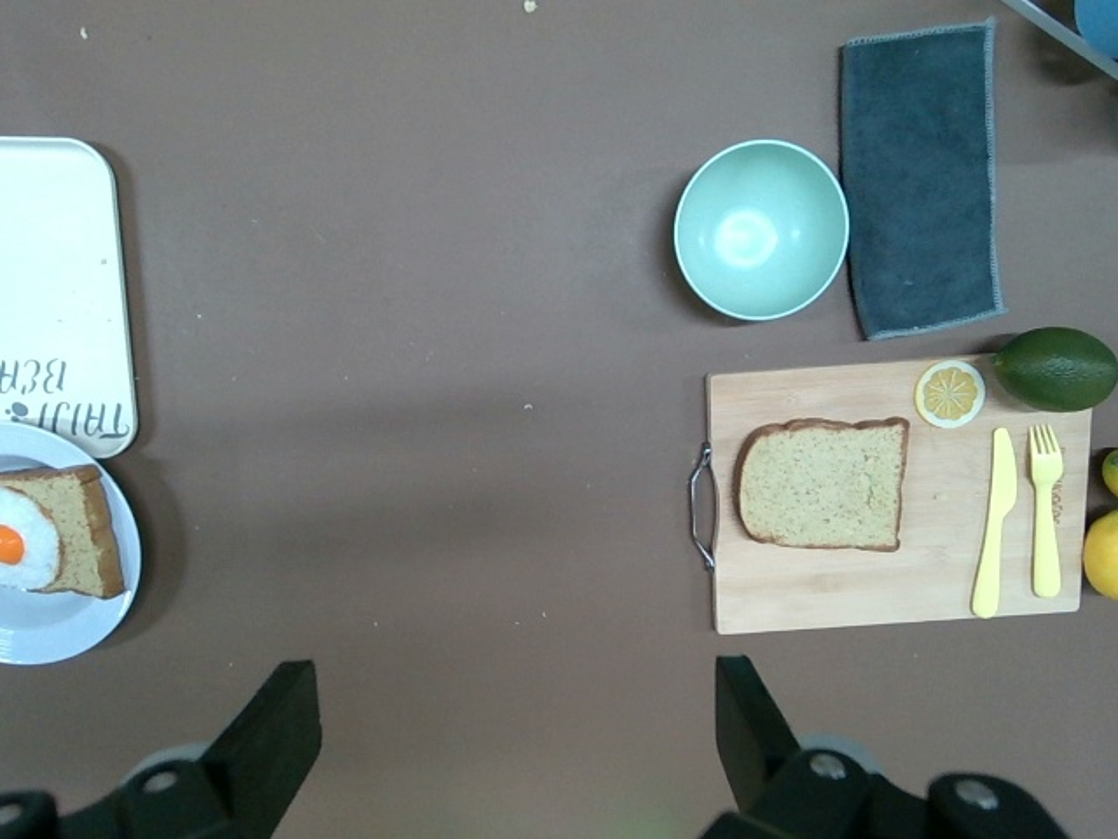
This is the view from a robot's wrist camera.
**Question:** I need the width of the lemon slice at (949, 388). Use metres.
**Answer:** 0.058 metres

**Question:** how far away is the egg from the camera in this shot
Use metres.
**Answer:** 0.559 metres

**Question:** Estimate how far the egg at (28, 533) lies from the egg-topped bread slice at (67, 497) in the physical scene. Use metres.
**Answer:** 0.053 metres

